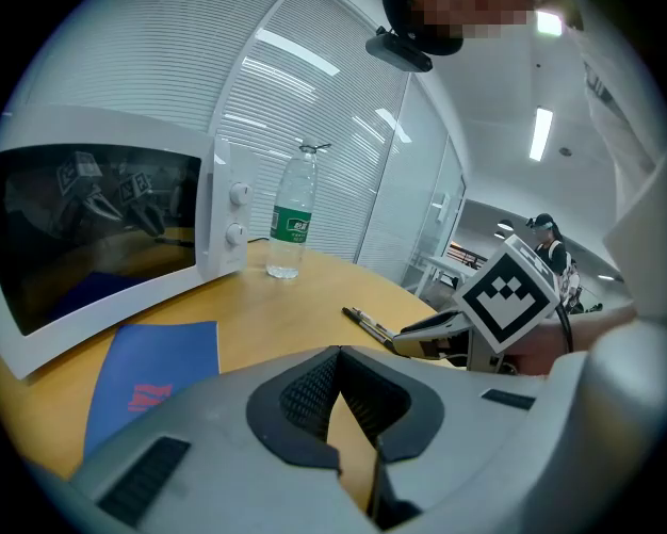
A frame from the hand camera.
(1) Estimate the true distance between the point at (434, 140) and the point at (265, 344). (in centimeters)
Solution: 231.1 centimeters
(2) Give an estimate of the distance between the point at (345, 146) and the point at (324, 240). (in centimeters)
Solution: 60.3 centimeters
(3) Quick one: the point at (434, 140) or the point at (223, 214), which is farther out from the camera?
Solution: the point at (434, 140)
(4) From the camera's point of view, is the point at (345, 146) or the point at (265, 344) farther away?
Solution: the point at (345, 146)
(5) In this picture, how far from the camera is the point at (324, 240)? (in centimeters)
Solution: 103.1 centimeters
